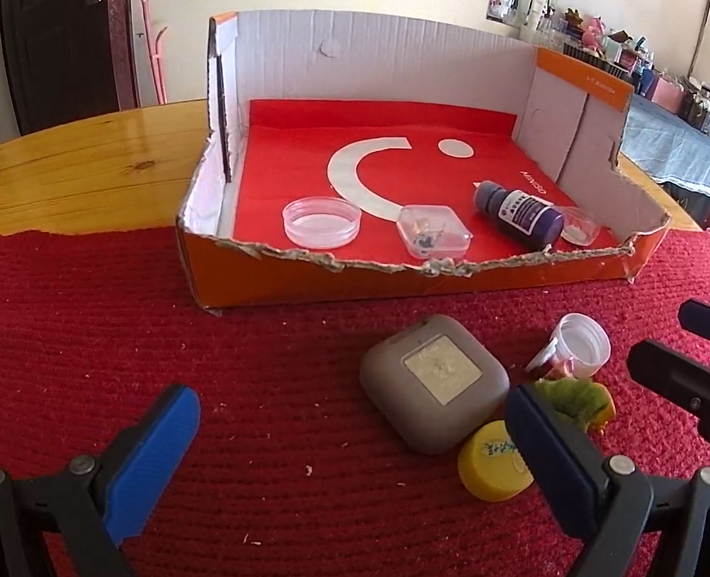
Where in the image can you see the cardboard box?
[410,277]

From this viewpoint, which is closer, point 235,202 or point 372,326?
point 372,326

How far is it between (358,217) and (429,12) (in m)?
1.232

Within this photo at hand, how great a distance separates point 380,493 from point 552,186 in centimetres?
27.4

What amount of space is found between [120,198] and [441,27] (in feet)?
0.961

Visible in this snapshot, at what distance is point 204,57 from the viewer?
98.3 centimetres

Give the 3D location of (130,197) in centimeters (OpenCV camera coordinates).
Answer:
(-16.1, -6.5, 22.4)

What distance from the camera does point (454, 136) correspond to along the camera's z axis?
31.5cm

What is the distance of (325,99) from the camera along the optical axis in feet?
0.936

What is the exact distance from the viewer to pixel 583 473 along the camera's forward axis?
0.208 ft

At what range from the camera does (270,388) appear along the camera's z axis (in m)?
0.138

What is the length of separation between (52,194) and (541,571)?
0.389 meters

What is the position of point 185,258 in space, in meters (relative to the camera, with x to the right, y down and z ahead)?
(-0.068, -0.012, 0.137)

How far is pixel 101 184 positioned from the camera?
235mm

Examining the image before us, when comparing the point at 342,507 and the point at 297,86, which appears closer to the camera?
the point at 342,507

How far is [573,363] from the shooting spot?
0.463 feet

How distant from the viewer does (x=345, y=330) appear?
16.0 centimetres

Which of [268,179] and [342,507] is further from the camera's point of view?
[268,179]
